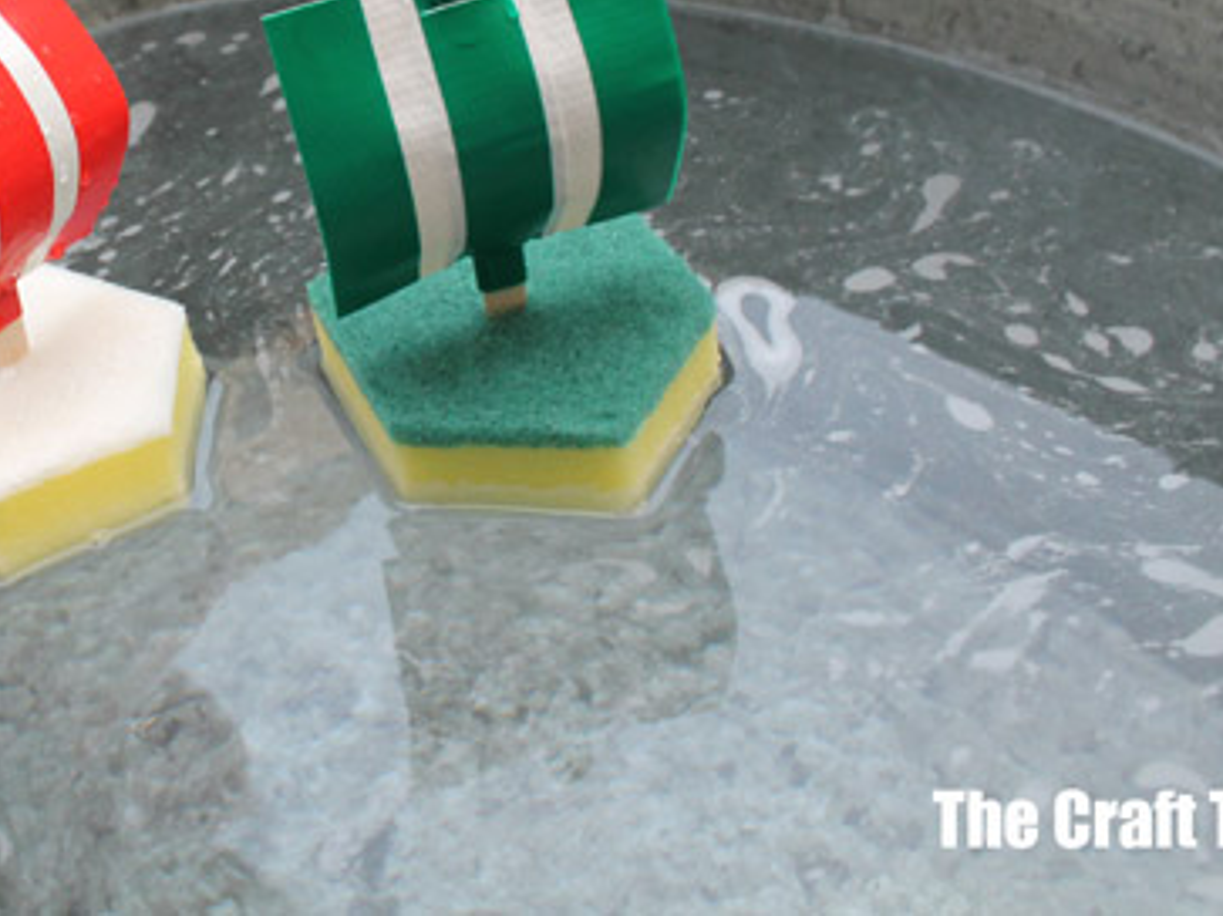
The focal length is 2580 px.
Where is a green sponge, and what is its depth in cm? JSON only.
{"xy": [534, 375], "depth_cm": 57.3}
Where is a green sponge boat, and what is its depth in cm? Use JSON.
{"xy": [507, 217], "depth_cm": 56.4}
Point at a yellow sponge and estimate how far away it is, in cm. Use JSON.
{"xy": [11, 429], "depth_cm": 57.8}
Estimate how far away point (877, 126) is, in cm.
67.9
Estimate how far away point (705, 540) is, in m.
0.556
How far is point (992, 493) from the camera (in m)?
0.558
